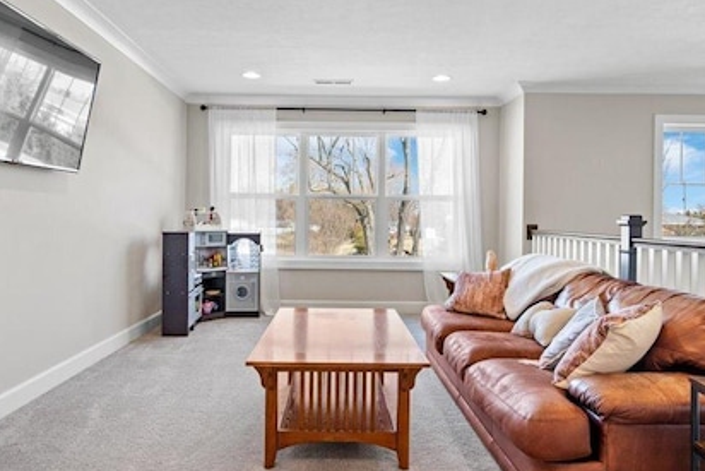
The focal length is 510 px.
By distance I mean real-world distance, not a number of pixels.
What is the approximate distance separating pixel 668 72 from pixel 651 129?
2.17 feet

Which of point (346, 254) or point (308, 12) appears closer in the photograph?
point (308, 12)

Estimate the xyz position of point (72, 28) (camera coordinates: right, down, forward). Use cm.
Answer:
(-183, -136, 325)

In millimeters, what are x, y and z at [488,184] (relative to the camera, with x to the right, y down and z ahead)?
(1562, -600, 5839)

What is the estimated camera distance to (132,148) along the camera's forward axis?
4.27 m

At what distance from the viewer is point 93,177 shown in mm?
3616

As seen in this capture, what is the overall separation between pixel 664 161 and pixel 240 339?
4.56 meters

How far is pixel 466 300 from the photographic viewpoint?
374cm

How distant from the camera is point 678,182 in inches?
206

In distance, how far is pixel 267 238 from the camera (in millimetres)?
5702

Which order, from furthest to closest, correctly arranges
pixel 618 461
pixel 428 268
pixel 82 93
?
1. pixel 428 268
2. pixel 82 93
3. pixel 618 461

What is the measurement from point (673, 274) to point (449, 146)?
117 inches

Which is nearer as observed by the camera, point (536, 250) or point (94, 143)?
point (94, 143)

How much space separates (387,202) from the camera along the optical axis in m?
5.89

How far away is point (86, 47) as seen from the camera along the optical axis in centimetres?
344

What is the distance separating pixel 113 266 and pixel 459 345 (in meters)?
2.73

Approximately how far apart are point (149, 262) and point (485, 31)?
356 centimetres

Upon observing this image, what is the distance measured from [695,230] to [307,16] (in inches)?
178

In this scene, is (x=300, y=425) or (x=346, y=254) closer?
(x=300, y=425)

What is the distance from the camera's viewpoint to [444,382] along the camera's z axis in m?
3.36

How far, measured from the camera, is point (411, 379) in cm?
226

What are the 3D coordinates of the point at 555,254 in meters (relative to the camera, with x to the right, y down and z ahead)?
(1.82, 0.16, 4.61)

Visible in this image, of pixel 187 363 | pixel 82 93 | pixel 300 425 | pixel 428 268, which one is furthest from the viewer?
pixel 428 268
